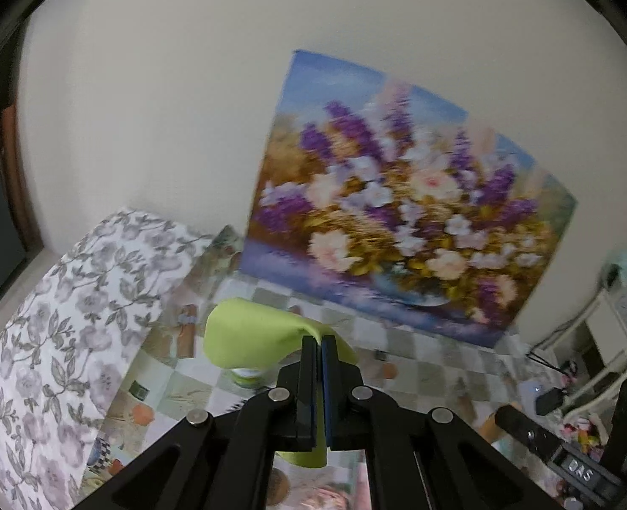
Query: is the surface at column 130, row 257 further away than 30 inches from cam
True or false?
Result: False.
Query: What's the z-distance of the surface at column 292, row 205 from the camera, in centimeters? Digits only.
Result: 40
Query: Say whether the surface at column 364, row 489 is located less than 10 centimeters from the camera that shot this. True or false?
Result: False.
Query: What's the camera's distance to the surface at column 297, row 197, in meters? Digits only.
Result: 0.40
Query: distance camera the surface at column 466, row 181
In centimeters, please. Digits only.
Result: 35
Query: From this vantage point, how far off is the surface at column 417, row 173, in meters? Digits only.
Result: 0.36
